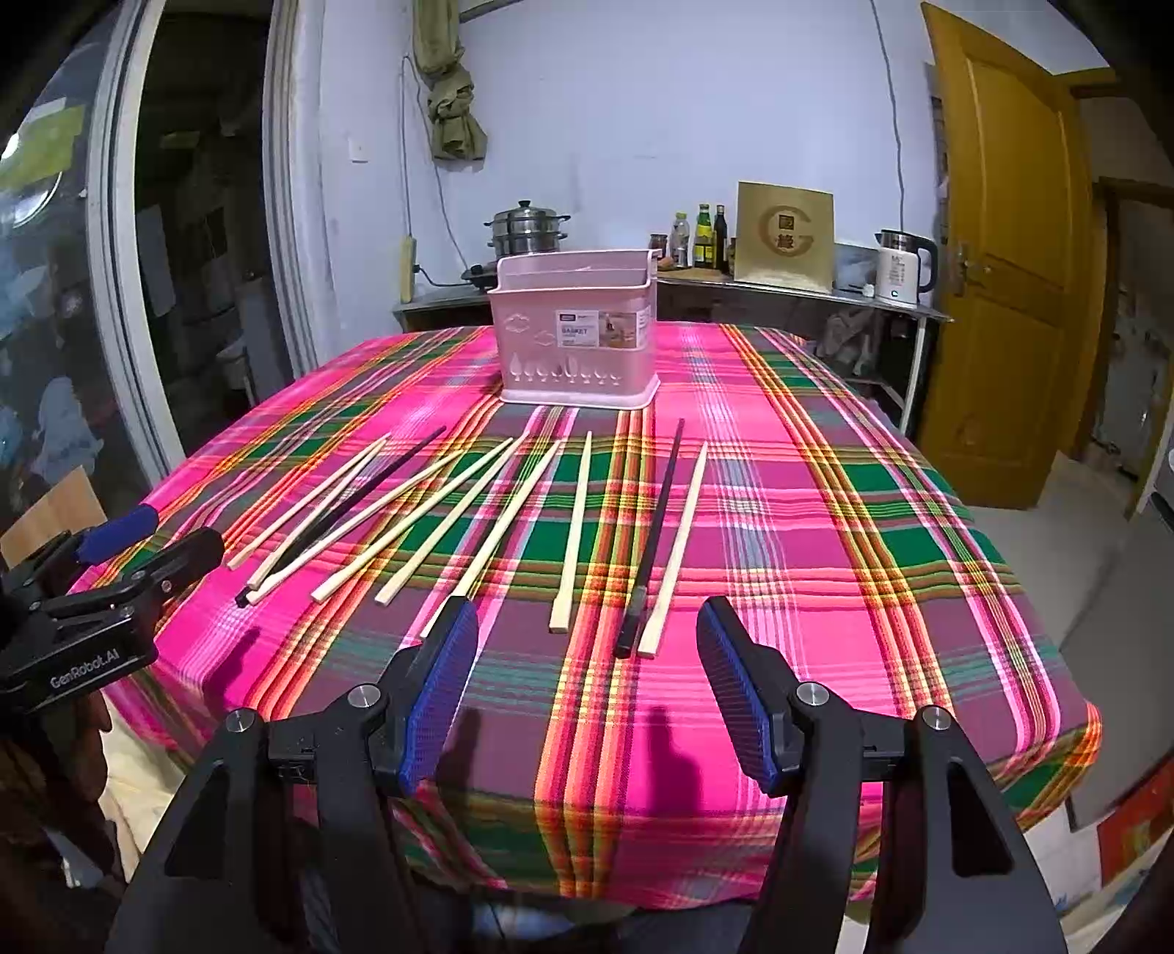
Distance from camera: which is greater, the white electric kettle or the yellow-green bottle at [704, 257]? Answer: the yellow-green bottle
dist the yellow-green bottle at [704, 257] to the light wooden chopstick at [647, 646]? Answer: 1642 mm
